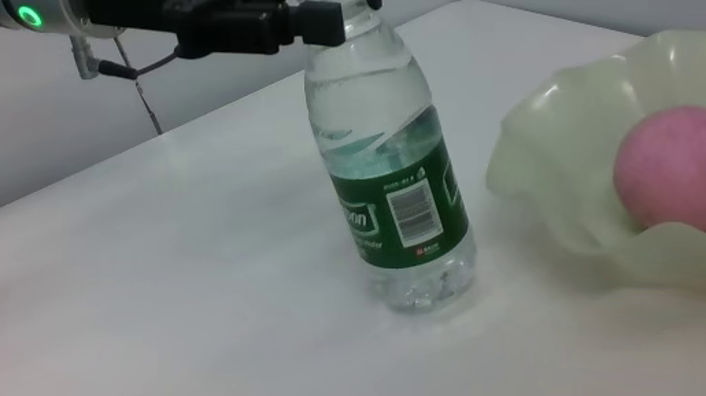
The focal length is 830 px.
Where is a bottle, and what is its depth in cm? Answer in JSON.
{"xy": [376, 125], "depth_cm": 37.4}
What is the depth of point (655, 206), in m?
0.393
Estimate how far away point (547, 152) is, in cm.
46.6
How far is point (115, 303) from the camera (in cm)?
54.5
